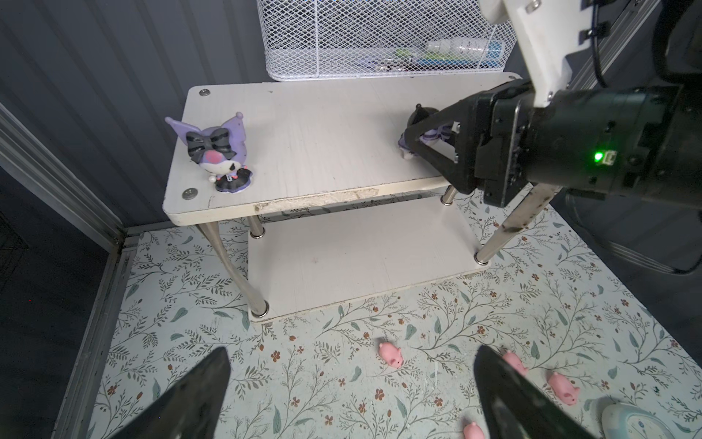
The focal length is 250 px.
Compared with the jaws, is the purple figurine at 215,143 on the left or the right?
Looks like left.

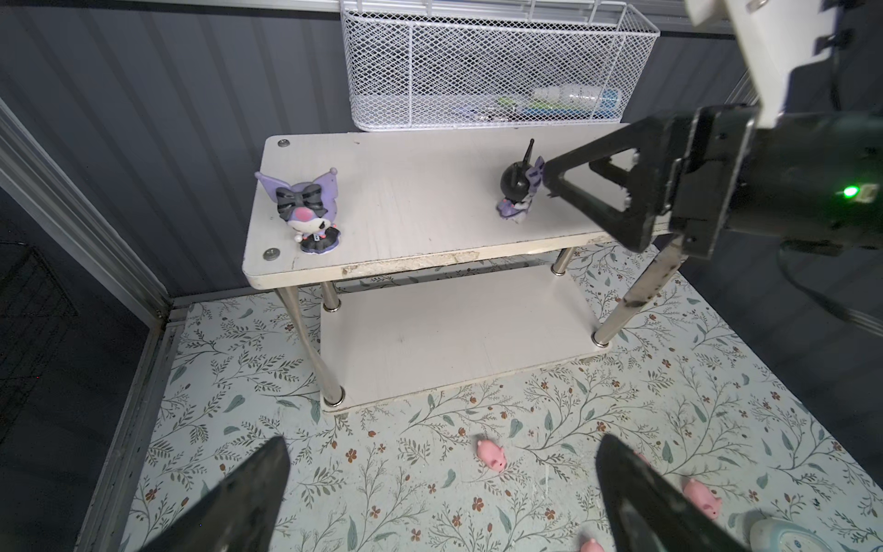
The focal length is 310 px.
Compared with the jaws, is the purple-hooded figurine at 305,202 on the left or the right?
Looks like left.

